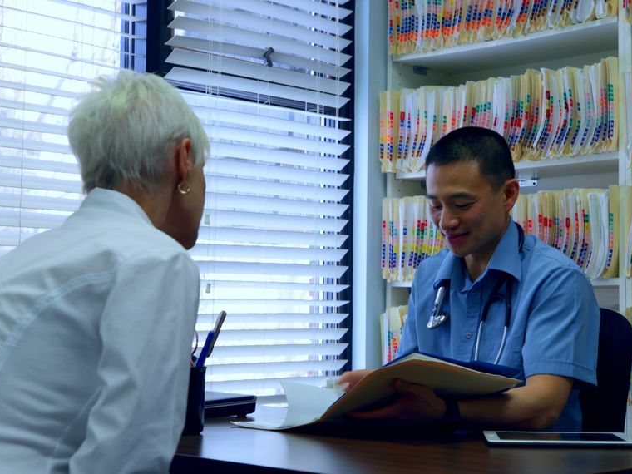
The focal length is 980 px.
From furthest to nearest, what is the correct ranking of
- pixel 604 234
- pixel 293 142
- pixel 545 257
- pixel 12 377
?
1. pixel 293 142
2. pixel 604 234
3. pixel 545 257
4. pixel 12 377

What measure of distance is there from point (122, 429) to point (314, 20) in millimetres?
2688

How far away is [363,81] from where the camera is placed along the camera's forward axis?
3.63 m

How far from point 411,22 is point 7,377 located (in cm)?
267

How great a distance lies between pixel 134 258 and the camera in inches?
45.3

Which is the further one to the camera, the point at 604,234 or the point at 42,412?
the point at 604,234

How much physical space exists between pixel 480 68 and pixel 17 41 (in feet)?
5.63

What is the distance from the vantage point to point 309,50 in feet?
11.7

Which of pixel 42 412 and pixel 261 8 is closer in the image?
pixel 42 412

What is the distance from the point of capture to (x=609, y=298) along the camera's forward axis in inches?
129

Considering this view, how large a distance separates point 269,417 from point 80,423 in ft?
3.01

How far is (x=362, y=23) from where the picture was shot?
367cm

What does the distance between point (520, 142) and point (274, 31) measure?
95cm

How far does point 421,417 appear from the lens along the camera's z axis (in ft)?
5.62

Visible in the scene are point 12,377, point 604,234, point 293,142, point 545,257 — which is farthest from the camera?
point 293,142

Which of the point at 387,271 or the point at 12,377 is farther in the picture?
the point at 387,271

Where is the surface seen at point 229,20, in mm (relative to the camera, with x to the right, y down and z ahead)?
(-291, -727, 3316)

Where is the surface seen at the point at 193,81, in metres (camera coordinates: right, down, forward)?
(-0.40, -0.51, 3.23)

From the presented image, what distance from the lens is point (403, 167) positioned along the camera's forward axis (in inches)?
138

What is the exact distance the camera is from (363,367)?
11.9 ft

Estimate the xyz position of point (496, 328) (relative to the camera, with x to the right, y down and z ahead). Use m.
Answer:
(0.42, 0.21, 2.27)

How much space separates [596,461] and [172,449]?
2.06 ft

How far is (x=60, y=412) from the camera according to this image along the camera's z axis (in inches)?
46.1
